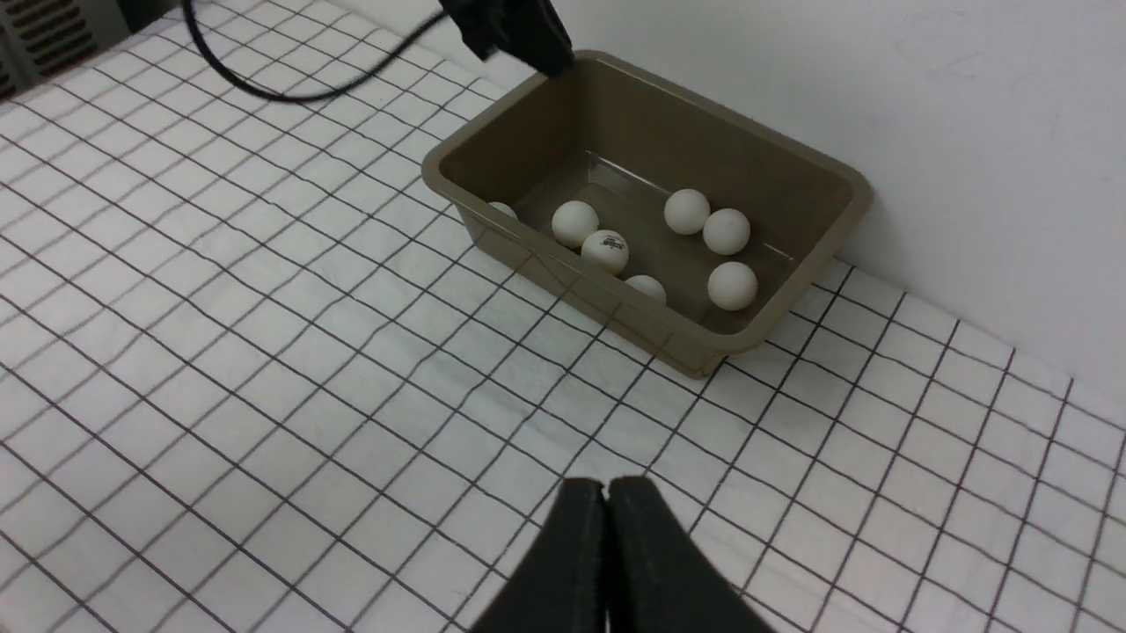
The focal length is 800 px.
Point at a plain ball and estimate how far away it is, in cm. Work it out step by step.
Pixel: (733, 282)
Edges: (707, 286), (757, 286)
Apparent span = 757 - 707 = 50 px
True span ~ 4.0 cm
Depth = focal length * true span / apparent span = 800 * 4.0 / 50 = 64.0 cm
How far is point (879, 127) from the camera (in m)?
0.618
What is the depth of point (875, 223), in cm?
67.6
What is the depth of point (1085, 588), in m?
0.538
